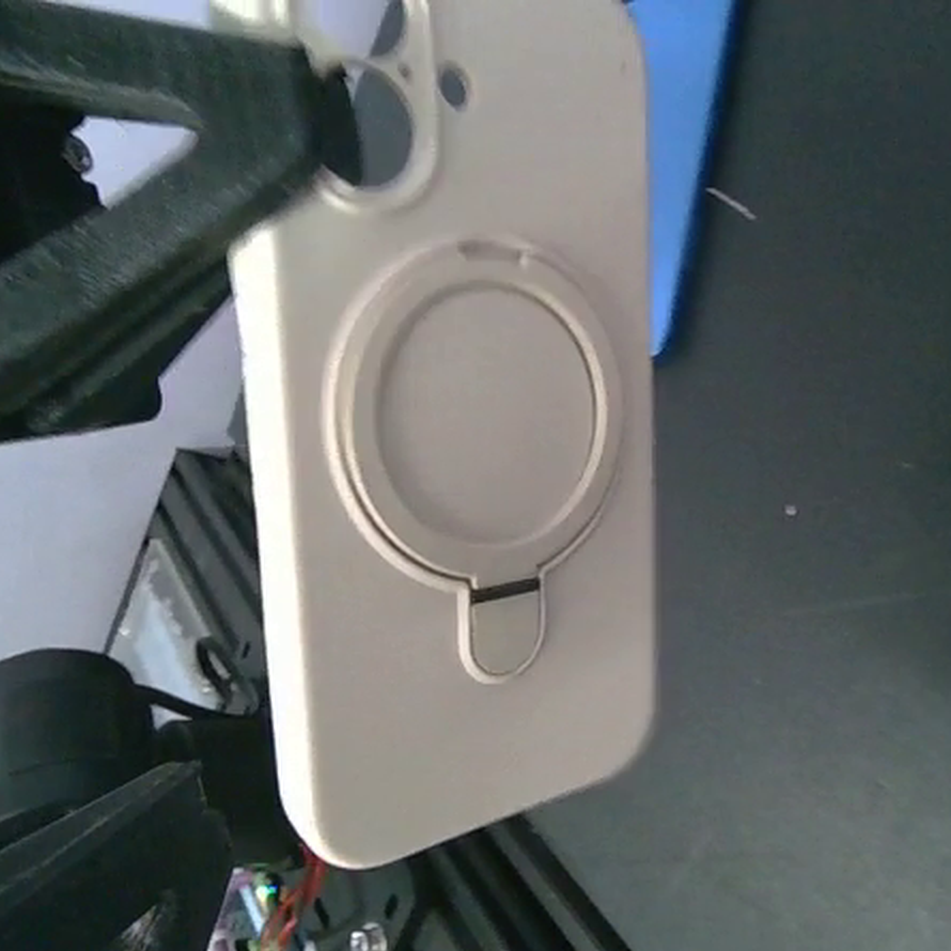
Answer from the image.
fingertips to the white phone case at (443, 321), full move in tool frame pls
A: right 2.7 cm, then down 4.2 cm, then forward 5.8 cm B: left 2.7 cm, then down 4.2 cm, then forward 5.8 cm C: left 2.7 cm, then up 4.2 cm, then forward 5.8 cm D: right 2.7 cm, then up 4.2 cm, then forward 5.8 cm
C
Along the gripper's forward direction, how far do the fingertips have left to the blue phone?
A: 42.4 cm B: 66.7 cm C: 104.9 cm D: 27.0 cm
D
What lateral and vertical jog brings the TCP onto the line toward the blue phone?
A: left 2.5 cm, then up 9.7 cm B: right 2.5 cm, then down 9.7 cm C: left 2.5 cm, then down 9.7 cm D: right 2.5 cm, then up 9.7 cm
D
